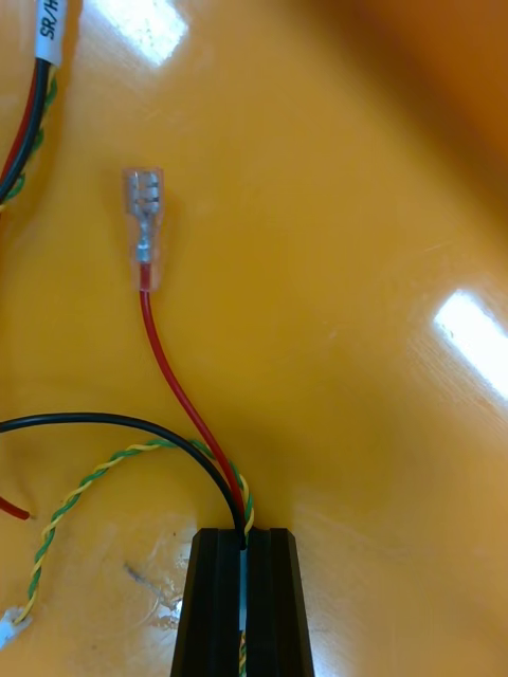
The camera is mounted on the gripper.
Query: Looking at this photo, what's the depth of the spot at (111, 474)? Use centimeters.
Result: The spot at (111, 474) sits about 10 cm away.
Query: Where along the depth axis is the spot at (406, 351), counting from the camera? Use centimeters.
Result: It's about 9 cm away.
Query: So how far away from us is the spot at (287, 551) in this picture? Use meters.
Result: Depth: 0.09 m.
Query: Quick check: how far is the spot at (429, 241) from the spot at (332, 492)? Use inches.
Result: Estimated: 2 in.
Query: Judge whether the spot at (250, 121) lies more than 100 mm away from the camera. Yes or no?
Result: no
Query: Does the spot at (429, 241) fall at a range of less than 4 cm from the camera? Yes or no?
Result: no
